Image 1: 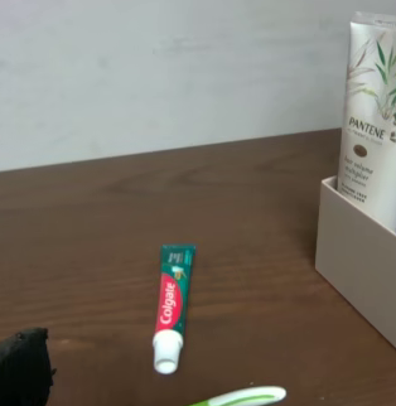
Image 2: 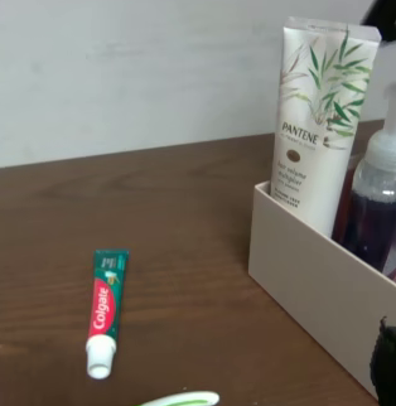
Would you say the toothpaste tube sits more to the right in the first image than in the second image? yes
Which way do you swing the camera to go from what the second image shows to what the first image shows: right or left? left
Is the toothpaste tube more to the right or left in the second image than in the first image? left
